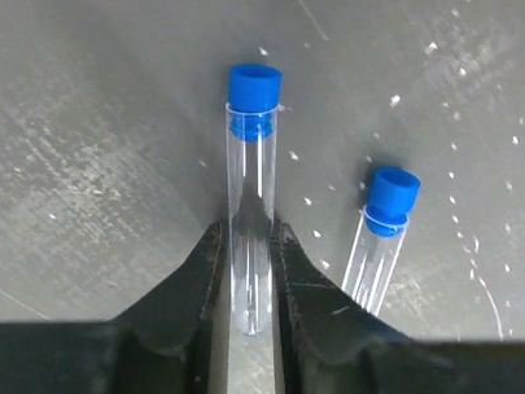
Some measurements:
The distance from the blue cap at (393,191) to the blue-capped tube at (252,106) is 4 cm.
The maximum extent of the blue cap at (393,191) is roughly 2 cm.
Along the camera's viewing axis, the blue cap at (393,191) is 13 cm out.
